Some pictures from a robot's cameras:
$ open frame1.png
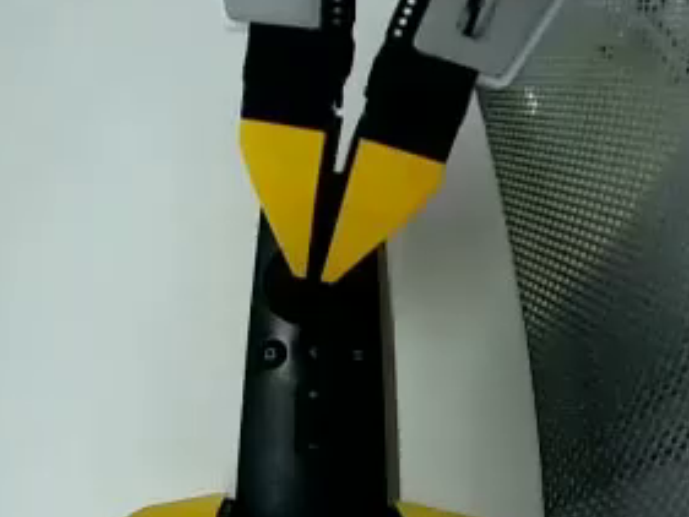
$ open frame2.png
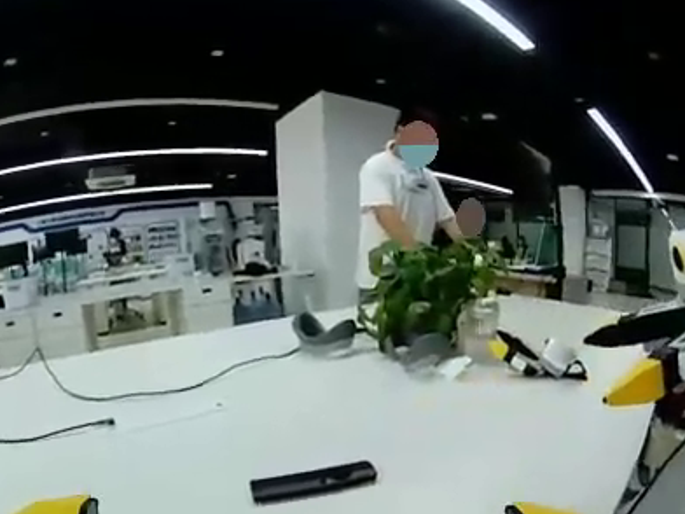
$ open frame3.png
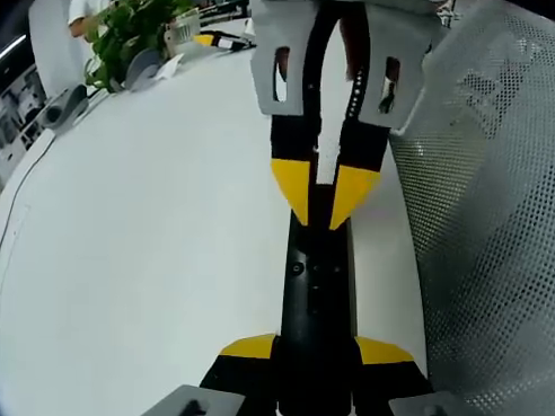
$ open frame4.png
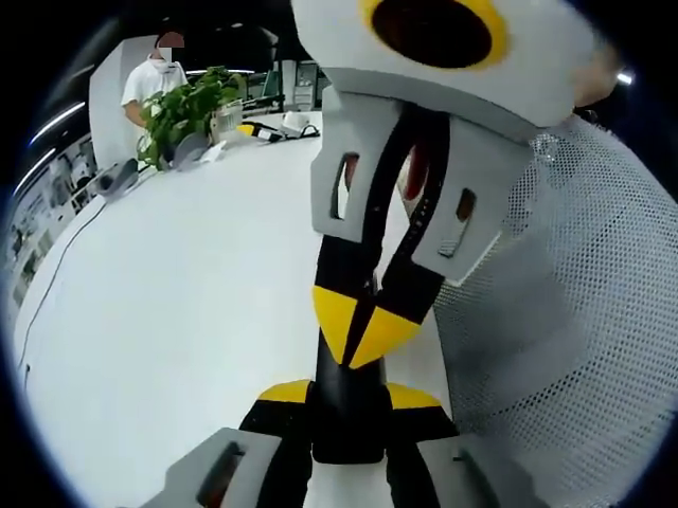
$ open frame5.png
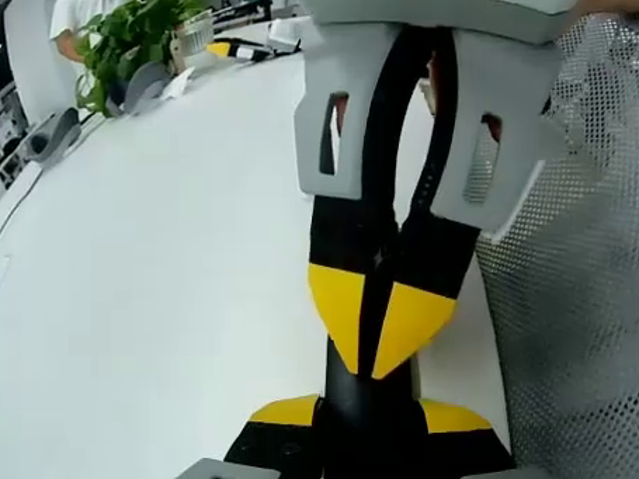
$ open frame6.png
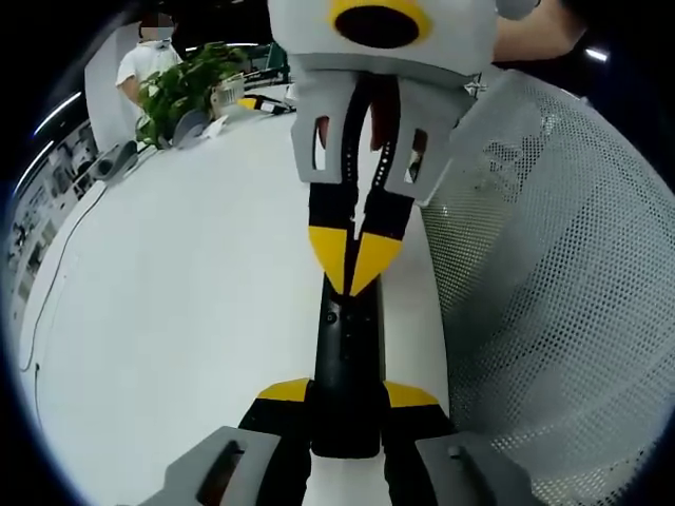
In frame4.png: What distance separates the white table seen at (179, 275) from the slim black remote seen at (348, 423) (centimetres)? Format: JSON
{"result_cm": 19.8}
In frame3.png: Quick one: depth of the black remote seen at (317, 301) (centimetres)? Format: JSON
{"result_cm": 11.8}
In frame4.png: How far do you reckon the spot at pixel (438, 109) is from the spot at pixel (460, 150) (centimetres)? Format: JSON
{"result_cm": 1.7}
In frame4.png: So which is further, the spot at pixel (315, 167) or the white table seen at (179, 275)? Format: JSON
{"result": "white table seen at (179, 275)"}
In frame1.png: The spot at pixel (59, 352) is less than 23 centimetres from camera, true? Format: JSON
{"result": true}
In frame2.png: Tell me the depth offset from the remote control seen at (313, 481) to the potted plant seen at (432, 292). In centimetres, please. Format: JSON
{"result_cm": 45.1}
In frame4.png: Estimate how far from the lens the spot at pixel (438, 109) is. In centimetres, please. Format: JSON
{"result_cm": 5.9}
